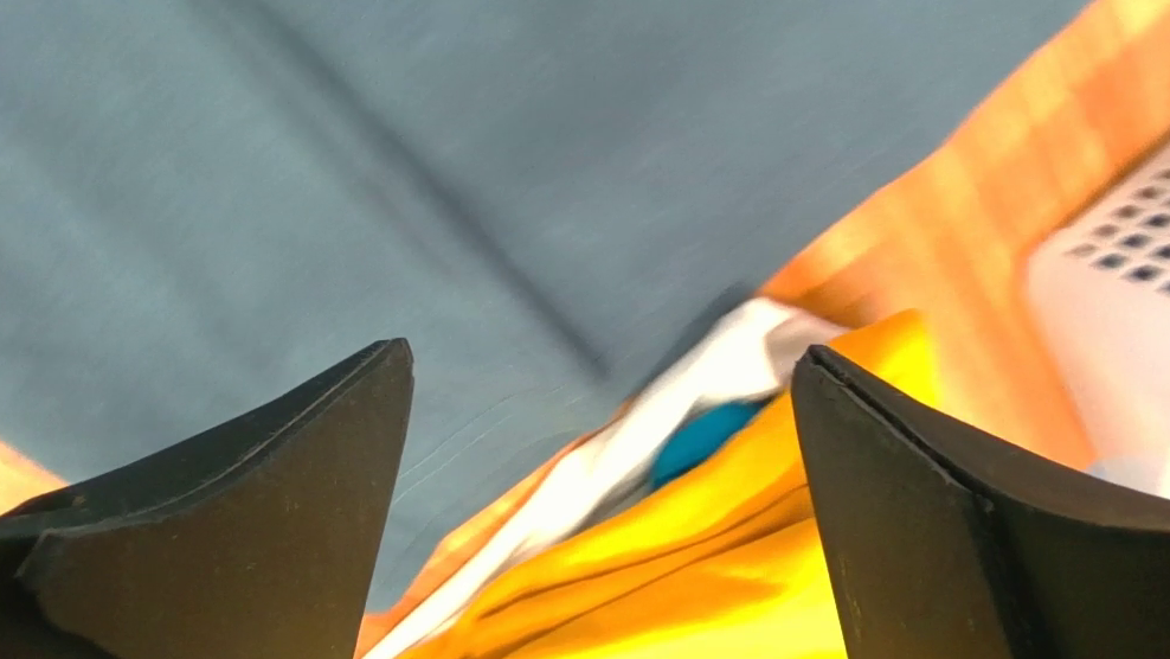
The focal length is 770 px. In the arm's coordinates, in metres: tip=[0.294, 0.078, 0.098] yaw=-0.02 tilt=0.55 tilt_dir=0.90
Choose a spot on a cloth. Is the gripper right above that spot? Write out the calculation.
Cloth: at (673, 603)
Where the gripper would land: (501, 207)
Error right in the picture ≈ 0.032 m
Error up in the picture ≈ -0.114 m
Picture right, in the arm's axes = (cos(yaw), sin(yaw)) = (cos(-0.02), sin(-0.02)) = (1.000, -0.020)
Picture up, in the arm's axes = (-sin(yaw), cos(yaw)) = (0.020, 1.000)
Move = error right × picture right + error up × picture up = 0.032 × (1.000, -0.020) + (-0.114) × (0.020, 1.000) = (0.030, -0.115) m
Goal = tip + move = (0.294, 0.078) + (0.030, -0.115) = (0.324, -0.037) m
Length of the move = √(0.030² + (-0.115)²) = 0.119 m
Lined up (within 0.02 m)? 0.119 ≥ 0.02, so no
